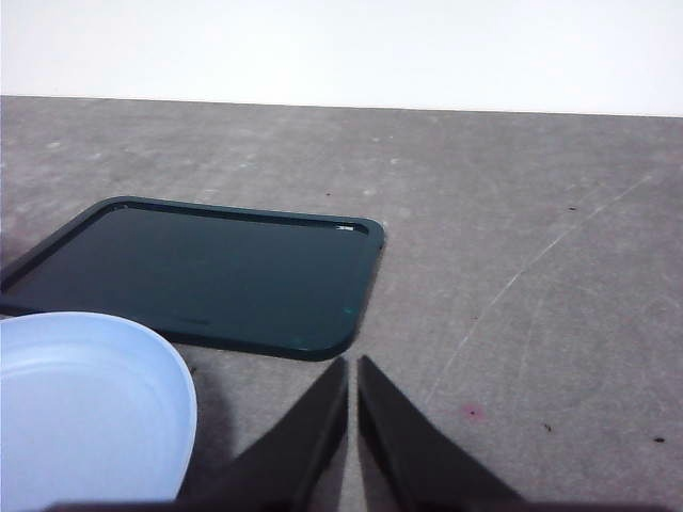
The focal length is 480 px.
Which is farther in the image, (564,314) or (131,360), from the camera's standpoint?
(564,314)

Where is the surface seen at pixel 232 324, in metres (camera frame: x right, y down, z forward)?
(-0.076, 0.045, 0.308)

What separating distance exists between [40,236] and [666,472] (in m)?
0.47

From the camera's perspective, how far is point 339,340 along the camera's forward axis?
0.29 meters

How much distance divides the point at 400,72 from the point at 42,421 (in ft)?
1.97

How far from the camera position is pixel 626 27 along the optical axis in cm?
61.2

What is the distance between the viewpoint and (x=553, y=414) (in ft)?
0.83

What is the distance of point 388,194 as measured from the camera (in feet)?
1.55

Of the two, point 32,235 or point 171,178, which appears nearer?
point 32,235

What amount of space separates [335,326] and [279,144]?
1.166 ft

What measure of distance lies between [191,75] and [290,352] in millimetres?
598

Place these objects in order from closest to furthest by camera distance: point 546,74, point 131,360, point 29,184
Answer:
point 131,360 < point 29,184 < point 546,74

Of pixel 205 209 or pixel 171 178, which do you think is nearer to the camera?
pixel 205 209

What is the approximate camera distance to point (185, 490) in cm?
22.2

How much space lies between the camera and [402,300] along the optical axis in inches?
13.17

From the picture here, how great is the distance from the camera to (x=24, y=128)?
0.67 m

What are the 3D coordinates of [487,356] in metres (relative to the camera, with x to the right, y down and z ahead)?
(0.082, 0.061, 0.289)

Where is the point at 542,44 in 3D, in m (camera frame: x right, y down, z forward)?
(0.253, -0.277, 0.639)

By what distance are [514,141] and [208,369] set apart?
465 millimetres

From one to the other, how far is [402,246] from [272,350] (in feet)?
0.49

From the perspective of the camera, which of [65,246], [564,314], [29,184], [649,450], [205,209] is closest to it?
[649,450]

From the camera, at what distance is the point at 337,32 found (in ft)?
2.21

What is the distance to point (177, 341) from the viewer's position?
0.995ft
